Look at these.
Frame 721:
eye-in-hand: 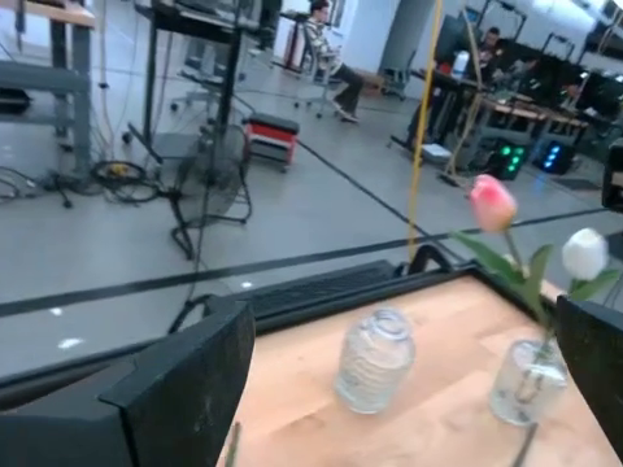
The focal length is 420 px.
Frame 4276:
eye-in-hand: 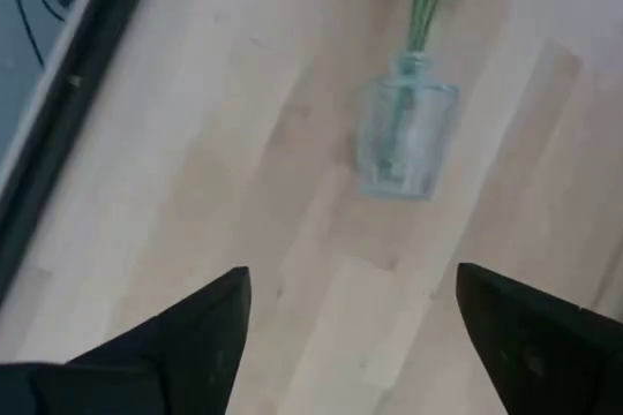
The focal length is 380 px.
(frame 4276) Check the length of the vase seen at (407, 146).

4.6 in end to end.

